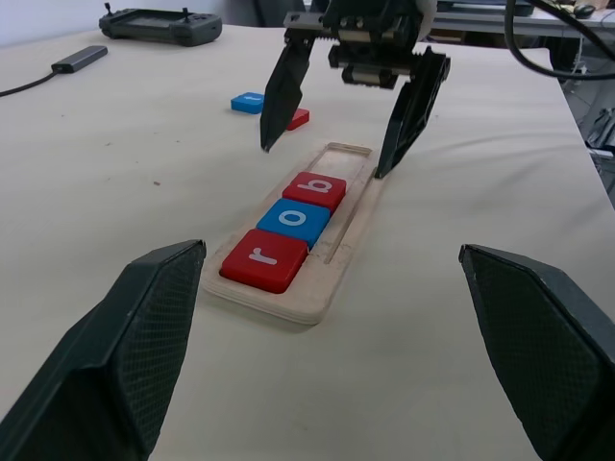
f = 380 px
Prompt: Give the pixel coordinates of a red square tile.
Response: 264,259

Prompt: Where in the image do you see a blue square tile, and how far from the camera (in cm)?
Response: 293,220, 21cm

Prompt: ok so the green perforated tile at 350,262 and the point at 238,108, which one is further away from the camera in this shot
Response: Not visible.

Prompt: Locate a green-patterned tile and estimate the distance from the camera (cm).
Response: Green-patterned tile not found.

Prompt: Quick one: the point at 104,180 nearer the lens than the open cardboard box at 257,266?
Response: Not in view.

